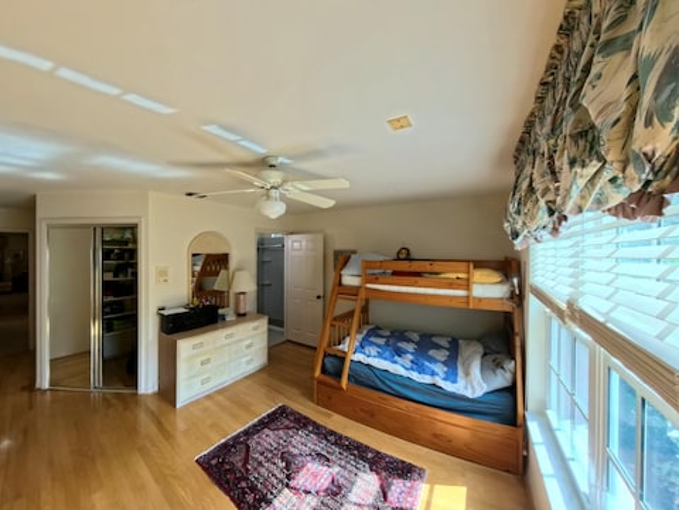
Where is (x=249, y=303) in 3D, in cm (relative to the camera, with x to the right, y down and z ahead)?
(-129, 69, 419)

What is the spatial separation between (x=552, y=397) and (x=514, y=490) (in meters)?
0.66

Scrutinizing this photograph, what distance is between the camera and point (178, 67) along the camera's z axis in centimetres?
102

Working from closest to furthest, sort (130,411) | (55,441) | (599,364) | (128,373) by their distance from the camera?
(599,364) → (55,441) → (130,411) → (128,373)

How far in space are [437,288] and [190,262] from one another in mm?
2749

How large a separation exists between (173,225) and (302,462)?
266cm

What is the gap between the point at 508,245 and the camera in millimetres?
3563

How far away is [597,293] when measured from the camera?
3.81 ft

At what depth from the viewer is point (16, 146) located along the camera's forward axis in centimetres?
167

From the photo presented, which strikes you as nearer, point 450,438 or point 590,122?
point 590,122

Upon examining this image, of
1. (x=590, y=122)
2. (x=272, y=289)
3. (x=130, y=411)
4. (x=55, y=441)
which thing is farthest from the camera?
(x=272, y=289)

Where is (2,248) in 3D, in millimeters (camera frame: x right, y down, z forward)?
(-7854, -147, 6452)

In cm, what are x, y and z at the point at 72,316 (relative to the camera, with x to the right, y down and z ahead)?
(-357, 82, 378)

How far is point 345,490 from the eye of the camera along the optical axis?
6.51ft

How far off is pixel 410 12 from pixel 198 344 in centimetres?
319

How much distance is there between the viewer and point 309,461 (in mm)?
2226

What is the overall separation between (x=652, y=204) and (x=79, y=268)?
202 inches

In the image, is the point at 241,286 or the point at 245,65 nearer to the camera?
the point at 245,65

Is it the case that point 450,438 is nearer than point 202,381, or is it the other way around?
point 450,438

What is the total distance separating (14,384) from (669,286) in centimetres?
513

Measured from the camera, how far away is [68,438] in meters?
2.29

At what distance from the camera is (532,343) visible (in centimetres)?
240

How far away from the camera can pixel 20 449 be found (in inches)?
83.2
